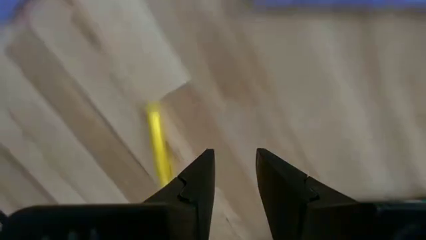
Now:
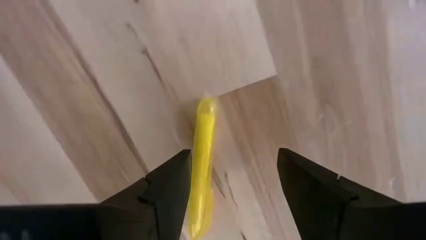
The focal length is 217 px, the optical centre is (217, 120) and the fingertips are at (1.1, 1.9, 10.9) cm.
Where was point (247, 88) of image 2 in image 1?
[175, 94]
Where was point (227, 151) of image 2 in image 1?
[174, 133]
